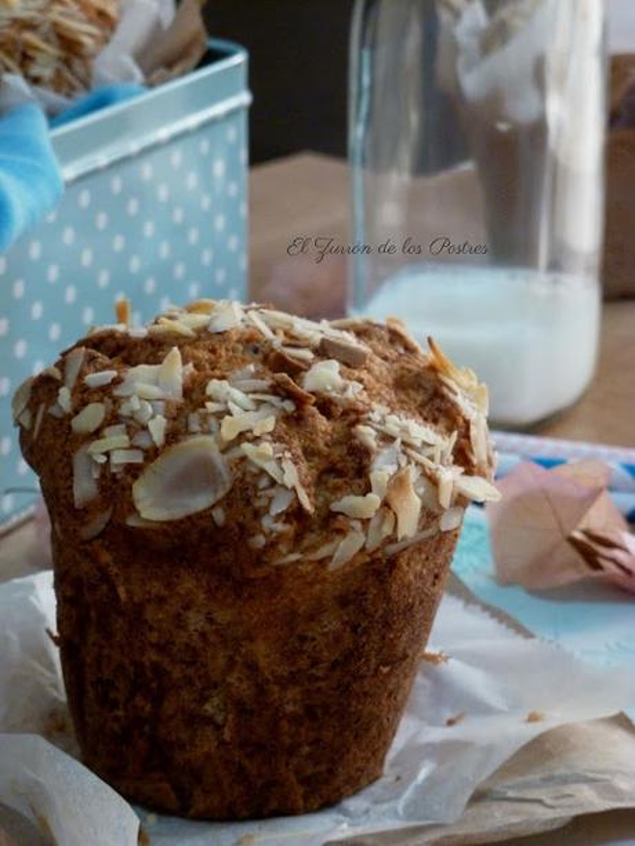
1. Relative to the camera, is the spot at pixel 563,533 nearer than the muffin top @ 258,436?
No.
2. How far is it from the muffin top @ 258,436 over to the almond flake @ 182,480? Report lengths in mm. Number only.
16
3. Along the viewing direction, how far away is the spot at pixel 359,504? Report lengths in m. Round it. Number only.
0.45
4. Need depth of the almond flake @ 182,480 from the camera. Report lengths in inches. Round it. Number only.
18
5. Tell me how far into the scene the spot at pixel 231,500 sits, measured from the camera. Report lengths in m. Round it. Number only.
0.45
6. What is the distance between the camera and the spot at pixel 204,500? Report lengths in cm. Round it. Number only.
44
